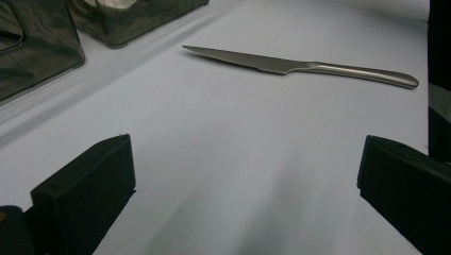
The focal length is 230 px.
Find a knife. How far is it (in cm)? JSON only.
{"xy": [298, 66], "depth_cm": 22.0}
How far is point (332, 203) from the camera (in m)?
0.14
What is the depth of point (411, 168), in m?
0.06
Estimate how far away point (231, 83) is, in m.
0.20
